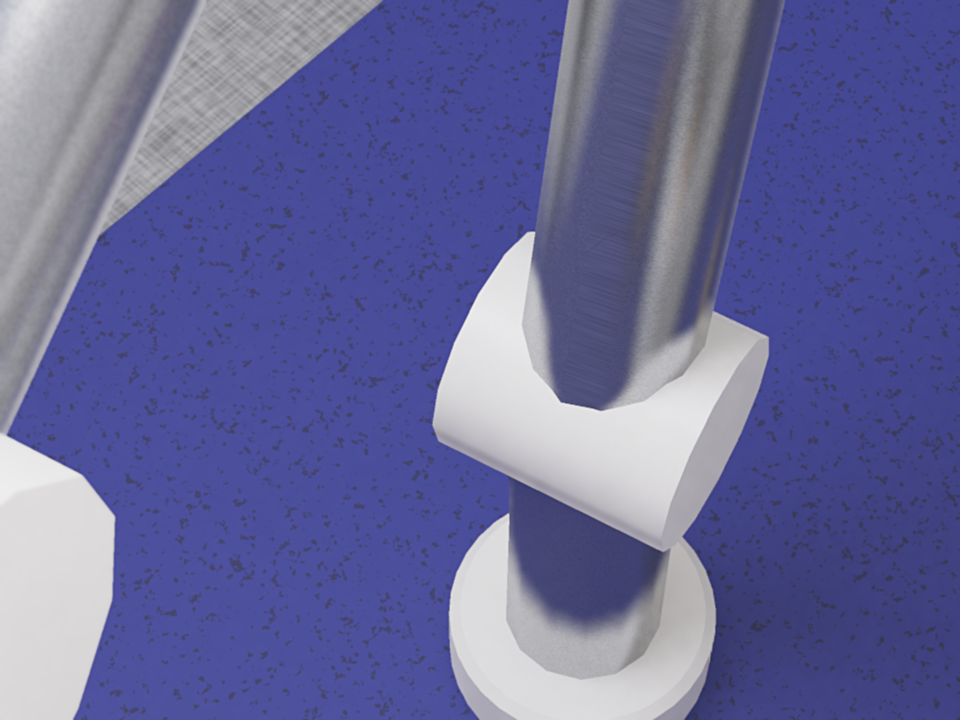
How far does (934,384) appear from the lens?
110.6cm

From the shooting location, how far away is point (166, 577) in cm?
106.1

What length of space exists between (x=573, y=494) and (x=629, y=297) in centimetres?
8.7

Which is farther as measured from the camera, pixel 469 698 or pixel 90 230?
pixel 469 698

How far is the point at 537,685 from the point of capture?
39.41 inches

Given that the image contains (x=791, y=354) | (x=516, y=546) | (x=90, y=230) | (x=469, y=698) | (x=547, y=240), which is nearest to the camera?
(x=90, y=230)

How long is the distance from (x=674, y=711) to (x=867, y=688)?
0.08m

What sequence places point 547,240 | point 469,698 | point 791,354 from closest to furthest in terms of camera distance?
point 547,240
point 469,698
point 791,354

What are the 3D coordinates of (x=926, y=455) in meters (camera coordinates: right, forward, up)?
(0.176, 1.090, -0.038)

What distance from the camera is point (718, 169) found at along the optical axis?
0.76 metres

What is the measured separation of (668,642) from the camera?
1.01 meters

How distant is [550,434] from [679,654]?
0.19 meters

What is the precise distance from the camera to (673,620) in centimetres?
101.4

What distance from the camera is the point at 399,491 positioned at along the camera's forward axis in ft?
3.54

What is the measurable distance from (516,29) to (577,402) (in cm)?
38.8

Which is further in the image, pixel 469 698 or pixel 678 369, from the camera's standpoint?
pixel 469 698

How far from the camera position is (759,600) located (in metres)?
1.06

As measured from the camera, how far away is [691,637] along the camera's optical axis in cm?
101.1

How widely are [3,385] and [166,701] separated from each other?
72.4 cm

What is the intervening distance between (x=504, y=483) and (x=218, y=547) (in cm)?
11.4

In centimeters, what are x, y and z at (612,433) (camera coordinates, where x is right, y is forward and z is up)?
(4.0, 84.0, -2.2)

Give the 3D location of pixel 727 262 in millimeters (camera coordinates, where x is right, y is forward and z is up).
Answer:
(102, 1135, 40)
